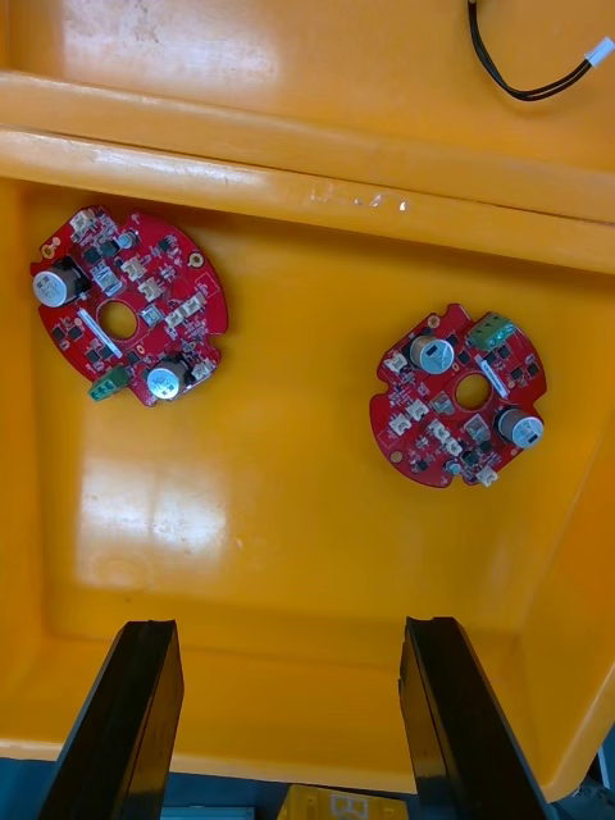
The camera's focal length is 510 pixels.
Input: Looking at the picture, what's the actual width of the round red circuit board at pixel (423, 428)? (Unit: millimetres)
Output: approx. 90 millimetres
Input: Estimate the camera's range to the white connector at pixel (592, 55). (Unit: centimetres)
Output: approx. 17.7 centimetres
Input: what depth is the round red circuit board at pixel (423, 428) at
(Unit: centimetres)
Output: approx. 25.0 centimetres
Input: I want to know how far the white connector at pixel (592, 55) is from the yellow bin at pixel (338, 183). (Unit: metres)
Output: approx. 0.107 metres
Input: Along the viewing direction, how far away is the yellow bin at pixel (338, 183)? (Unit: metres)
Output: approx. 0.163 metres
